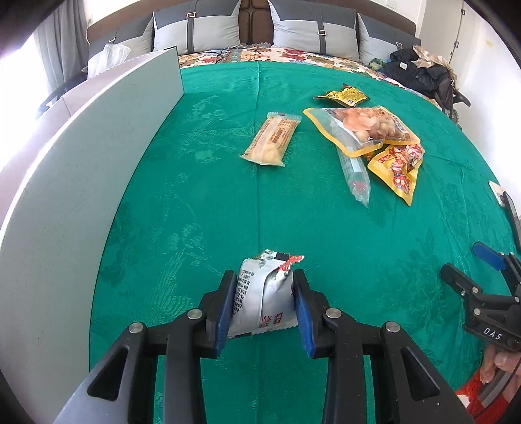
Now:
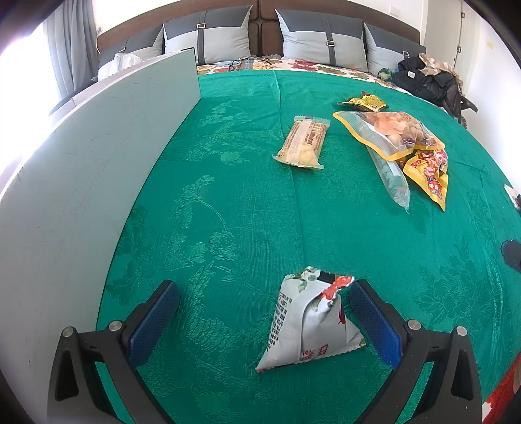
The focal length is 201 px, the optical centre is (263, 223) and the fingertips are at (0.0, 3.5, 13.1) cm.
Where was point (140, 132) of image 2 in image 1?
[124, 136]
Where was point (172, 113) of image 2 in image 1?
[154, 113]
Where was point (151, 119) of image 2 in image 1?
[134, 123]
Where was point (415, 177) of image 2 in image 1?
[380, 173]
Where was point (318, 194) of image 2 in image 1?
[279, 190]
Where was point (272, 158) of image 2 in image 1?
[239, 156]
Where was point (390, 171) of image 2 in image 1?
[352, 167]
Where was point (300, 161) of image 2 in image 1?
[263, 159]
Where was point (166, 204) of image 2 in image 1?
[148, 199]
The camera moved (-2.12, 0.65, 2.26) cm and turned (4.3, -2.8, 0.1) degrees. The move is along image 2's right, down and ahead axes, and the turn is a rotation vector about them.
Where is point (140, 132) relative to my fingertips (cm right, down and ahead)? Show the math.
Match in image 1: (124, 136)
Lens distortion: too large to triangulate
Depth by eye ≈ 14.4 cm
Right of the camera ≈ -11.2 cm
Down from the camera ≈ -8.3 cm
From the fingertips = (right, down, depth) - fingertips = (-11.2, -8.3, 14.4) - (0.0, 3.5, 13.1) = (-11.2, -11.8, 1.3) cm
If I closed now, would that point be between the fingertips? no
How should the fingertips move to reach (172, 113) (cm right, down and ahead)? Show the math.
Match in image 1: (154, 113)
Lens distortion: too large to triangulate
Depth by eye ≈ 20.0 cm
Right of the camera ≈ -11.1 cm
Down from the camera ≈ -13.5 cm
From the fingertips = (right, down, depth) - fingertips = (-11.1, -13.5, 20.0) - (0.0, 3.5, 13.1) = (-11.1, -17.0, 6.9) cm
If I closed now, would that point be between the fingertips? no
